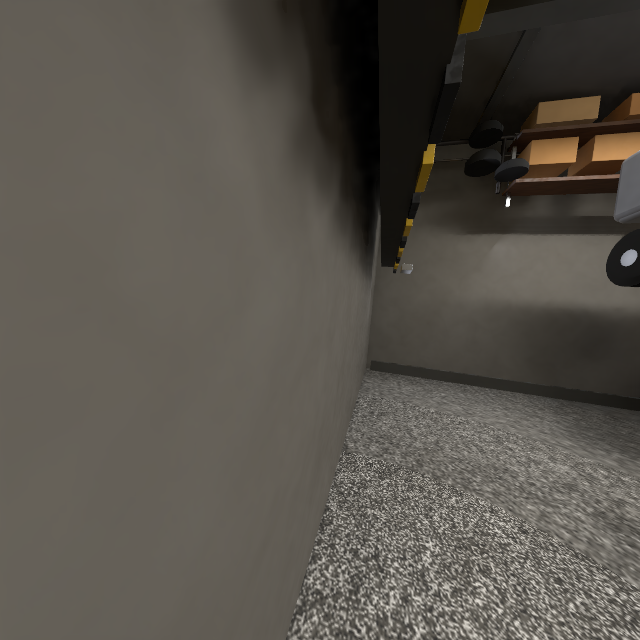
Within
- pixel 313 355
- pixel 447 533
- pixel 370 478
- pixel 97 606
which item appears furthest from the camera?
pixel 370 478

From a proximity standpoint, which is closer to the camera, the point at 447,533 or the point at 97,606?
the point at 97,606

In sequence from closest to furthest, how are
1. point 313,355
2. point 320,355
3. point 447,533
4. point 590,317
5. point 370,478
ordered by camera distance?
point 313,355, point 320,355, point 447,533, point 370,478, point 590,317

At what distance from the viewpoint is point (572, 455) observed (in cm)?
216.0

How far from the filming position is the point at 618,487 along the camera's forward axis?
1.764m

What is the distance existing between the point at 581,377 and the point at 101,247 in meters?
6.050

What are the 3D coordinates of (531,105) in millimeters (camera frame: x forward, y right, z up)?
(3518, 3205, 3251)

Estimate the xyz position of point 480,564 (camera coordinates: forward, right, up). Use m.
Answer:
(1.108, 0.766, -1.167)

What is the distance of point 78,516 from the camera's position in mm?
175

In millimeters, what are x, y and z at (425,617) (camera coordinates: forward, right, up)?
(893, 406, -1144)

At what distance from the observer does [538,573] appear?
1091 millimetres

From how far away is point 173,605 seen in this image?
278mm

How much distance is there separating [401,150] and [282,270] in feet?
2.724

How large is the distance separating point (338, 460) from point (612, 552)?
4.982 feet

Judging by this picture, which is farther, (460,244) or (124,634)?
(460,244)

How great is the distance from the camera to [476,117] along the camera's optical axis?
3810 mm

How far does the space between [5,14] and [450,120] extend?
216.42 inches

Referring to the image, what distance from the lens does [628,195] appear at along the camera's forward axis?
98.13 inches

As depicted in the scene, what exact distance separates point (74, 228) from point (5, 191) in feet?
0.103

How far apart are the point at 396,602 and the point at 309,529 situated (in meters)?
0.428

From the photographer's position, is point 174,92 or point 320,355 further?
point 320,355

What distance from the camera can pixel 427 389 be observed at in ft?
12.348

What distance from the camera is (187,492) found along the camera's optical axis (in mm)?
282
